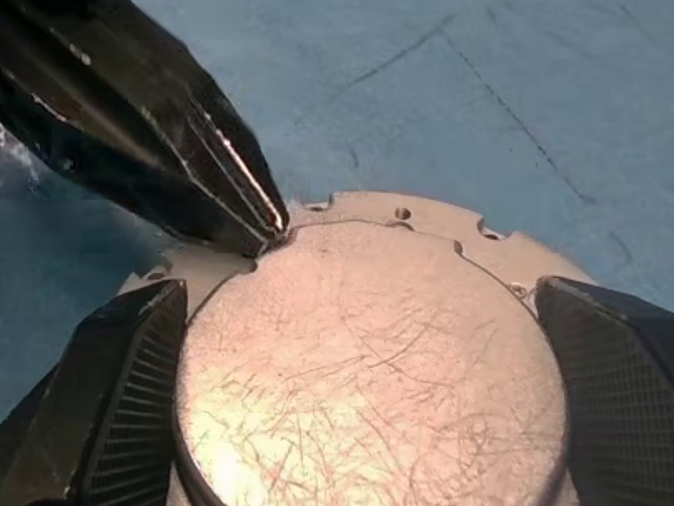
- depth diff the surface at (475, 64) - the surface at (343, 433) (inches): 6
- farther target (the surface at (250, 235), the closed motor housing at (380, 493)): surface at (250, 235)
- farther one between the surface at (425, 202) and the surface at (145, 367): surface at (425, 202)
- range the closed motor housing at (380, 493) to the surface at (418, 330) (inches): 1
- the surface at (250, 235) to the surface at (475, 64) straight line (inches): 6
